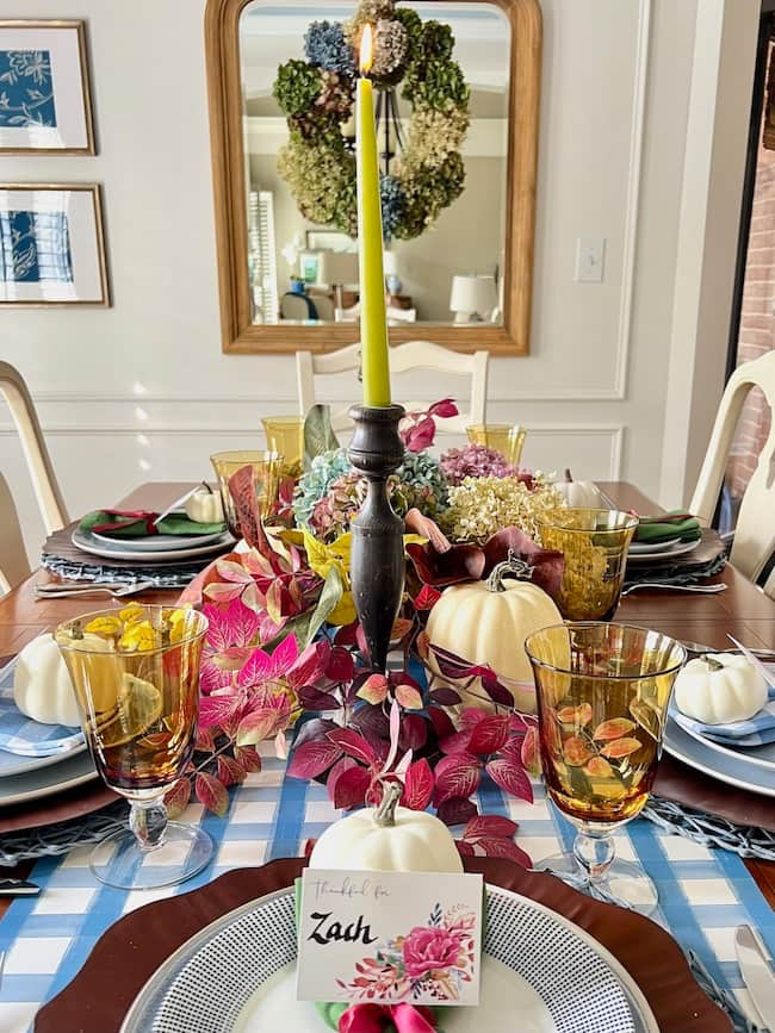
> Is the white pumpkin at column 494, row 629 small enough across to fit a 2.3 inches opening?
nope
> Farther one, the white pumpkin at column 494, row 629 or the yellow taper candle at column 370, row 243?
the white pumpkin
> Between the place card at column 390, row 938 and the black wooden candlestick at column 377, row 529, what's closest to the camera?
the place card
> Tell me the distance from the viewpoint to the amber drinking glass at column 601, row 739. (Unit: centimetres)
86.9 centimetres
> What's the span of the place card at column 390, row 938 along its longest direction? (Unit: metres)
0.096 metres
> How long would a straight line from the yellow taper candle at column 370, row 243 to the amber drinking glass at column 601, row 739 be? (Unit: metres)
0.355 metres
